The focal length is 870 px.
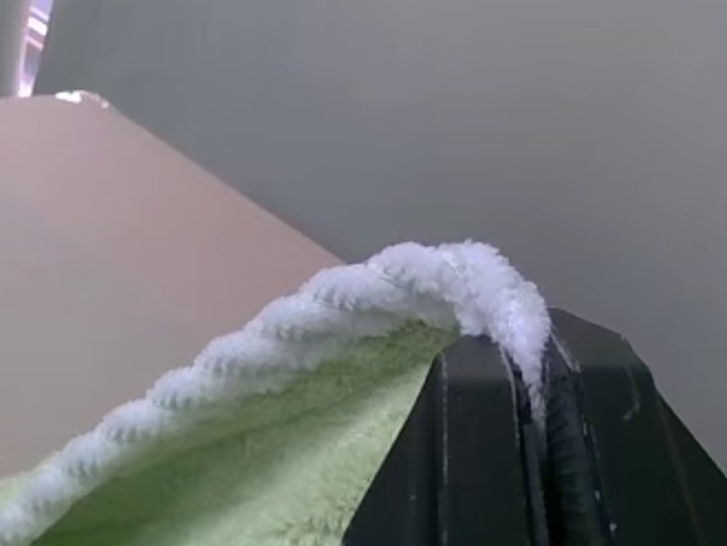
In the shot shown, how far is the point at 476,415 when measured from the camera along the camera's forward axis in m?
0.073

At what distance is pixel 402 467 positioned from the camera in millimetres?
70

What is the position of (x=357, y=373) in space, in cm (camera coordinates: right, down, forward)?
(0.0, 1.2, 10.1)

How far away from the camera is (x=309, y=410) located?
104 millimetres

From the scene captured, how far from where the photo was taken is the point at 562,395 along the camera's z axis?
3.03 inches

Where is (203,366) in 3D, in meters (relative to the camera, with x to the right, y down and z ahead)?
(-0.018, 0.011, 0.102)

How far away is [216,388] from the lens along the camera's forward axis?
0.100 metres

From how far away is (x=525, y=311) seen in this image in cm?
8.9

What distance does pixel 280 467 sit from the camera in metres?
0.103

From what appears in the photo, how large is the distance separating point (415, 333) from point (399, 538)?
3.7 centimetres

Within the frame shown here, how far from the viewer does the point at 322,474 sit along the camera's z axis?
3.88 inches

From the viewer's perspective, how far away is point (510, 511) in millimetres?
65

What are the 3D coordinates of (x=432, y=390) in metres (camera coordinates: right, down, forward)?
(0.006, 0.010, 0.077)
